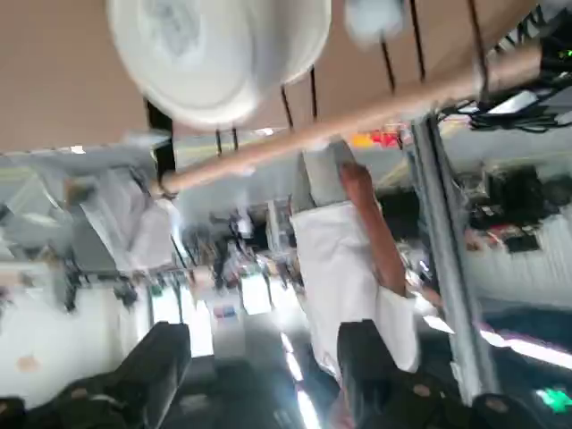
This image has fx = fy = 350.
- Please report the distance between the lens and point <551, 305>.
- 521cm
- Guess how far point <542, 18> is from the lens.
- 39cm
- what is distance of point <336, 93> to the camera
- 51cm
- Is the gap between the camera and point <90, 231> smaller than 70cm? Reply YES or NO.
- NO
